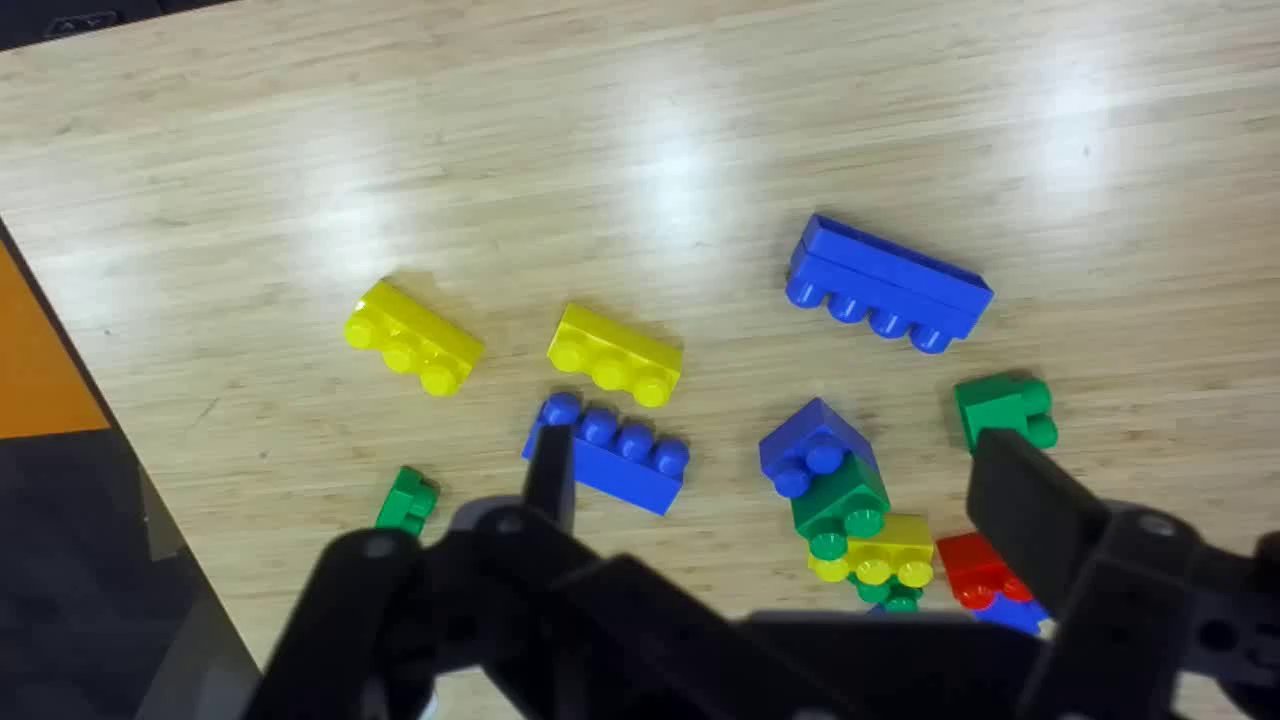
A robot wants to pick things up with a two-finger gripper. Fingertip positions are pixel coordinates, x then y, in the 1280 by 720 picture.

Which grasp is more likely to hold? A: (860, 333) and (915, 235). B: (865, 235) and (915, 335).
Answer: A

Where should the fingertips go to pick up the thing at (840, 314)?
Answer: [[854, 329], [909, 233]]

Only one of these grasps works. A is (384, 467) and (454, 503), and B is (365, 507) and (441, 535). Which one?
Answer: A

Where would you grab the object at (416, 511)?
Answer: [[385, 478], [445, 510]]

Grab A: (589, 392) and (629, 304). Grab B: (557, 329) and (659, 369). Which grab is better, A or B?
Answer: A

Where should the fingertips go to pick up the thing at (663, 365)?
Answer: [[602, 392], [630, 311]]

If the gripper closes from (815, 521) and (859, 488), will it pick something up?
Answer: No

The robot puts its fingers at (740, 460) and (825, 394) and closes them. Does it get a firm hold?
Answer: No

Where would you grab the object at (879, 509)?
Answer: [[792, 536], [884, 472]]

